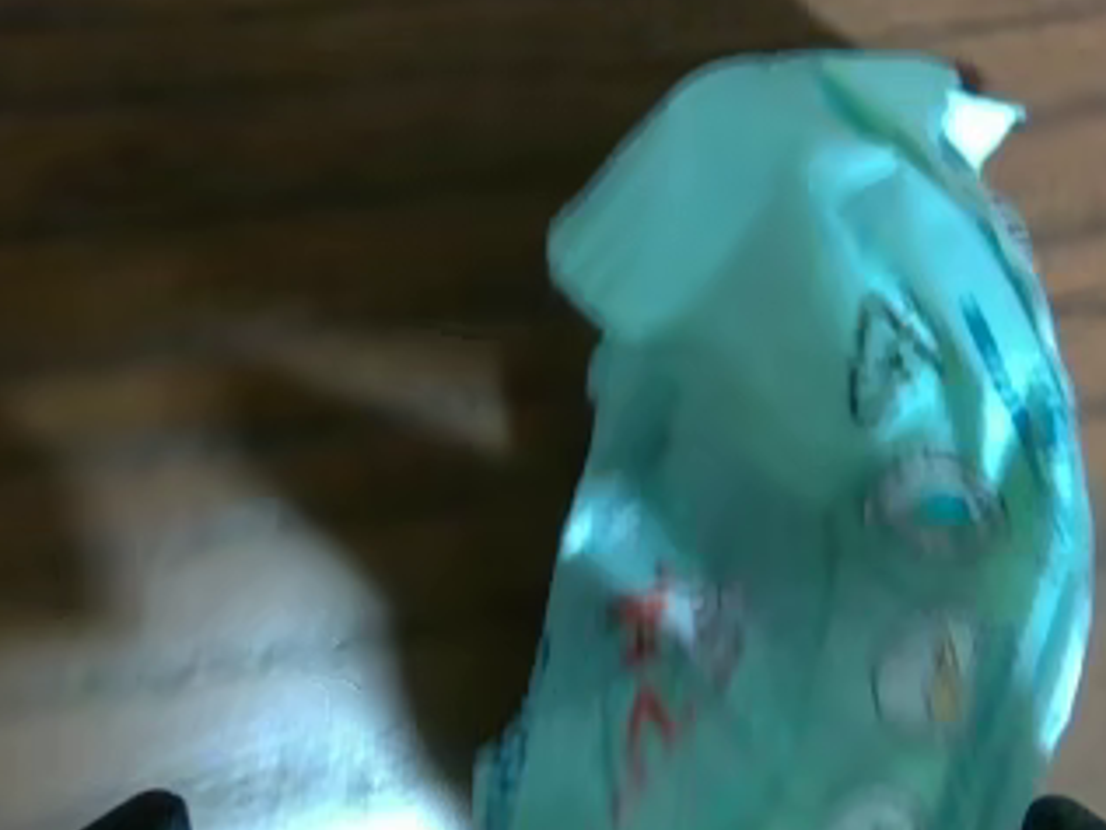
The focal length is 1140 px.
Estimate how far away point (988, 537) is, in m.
0.090
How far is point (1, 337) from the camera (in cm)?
10.4
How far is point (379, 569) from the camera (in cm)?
12.2
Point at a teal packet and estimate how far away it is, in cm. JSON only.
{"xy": [761, 772], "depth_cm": 10.1}
